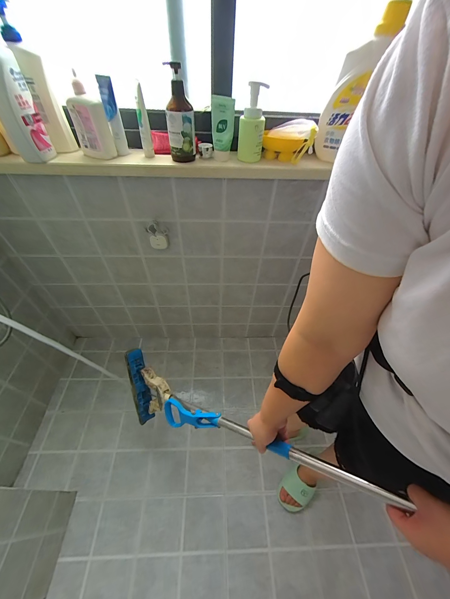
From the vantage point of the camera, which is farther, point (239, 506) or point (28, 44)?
point (239, 506)

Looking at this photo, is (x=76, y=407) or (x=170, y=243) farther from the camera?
(x=76, y=407)

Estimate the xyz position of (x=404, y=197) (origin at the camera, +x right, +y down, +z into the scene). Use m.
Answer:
(0.120, -0.068, 0.155)

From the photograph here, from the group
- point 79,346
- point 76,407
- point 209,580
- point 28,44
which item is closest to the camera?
point 28,44

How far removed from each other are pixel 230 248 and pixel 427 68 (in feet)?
2.398

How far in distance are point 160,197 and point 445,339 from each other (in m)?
0.705

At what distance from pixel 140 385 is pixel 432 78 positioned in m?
0.919

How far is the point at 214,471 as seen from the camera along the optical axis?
0.907 meters

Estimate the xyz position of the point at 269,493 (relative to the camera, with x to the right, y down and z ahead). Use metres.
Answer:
(0.165, 0.721, 0.859)

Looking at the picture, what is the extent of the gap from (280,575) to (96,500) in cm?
67.1

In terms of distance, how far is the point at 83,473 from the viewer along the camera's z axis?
89.0 centimetres

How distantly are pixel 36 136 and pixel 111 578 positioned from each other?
128.5 cm

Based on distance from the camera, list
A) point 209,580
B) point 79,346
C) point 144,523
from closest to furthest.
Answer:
point 209,580
point 144,523
point 79,346

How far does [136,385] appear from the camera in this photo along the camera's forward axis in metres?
0.821

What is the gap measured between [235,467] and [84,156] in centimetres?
116.6

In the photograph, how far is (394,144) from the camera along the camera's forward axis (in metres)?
0.142

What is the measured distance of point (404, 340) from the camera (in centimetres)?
18.8

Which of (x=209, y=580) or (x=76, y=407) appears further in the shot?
(x=76, y=407)

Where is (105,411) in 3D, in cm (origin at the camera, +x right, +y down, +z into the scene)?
(-53.7, 50.4, 103.8)

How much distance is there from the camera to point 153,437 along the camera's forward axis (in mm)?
975

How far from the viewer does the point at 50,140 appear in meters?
0.593

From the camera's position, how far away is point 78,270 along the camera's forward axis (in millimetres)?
897

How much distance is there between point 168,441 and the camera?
96.8 centimetres
